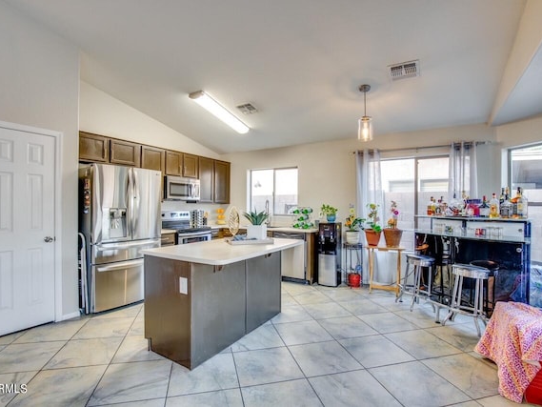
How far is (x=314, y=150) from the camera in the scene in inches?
205

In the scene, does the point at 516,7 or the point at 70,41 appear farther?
the point at 70,41

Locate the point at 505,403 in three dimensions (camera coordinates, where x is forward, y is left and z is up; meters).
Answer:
(1.88, -1.55, -1.32)

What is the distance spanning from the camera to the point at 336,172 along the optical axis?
500 cm

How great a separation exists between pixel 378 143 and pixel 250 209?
109 inches

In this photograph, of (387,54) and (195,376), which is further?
(387,54)

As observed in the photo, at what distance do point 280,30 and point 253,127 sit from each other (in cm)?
213

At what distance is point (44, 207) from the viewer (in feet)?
9.70

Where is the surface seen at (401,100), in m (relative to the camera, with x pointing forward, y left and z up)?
(3.65, -1.69, 1.33)

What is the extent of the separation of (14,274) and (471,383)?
4.16 m

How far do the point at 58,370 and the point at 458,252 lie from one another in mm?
4193

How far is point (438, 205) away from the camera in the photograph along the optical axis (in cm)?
384

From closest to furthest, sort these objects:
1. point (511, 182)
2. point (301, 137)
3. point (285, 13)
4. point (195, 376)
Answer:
point (195, 376) < point (285, 13) < point (511, 182) < point (301, 137)

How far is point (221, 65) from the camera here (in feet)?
10.7

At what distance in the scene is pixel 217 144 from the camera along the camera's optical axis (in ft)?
18.5

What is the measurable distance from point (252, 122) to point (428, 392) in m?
3.98

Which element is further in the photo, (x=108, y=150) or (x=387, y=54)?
(x=108, y=150)

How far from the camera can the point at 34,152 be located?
2.88 metres

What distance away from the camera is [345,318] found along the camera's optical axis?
3250 mm

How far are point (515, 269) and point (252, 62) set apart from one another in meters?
3.57

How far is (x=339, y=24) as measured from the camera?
2.55 m

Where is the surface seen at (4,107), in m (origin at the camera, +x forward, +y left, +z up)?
(2.68, 2.64, 0.95)

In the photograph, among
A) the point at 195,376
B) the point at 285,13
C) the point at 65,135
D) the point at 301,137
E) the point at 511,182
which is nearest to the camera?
the point at 195,376
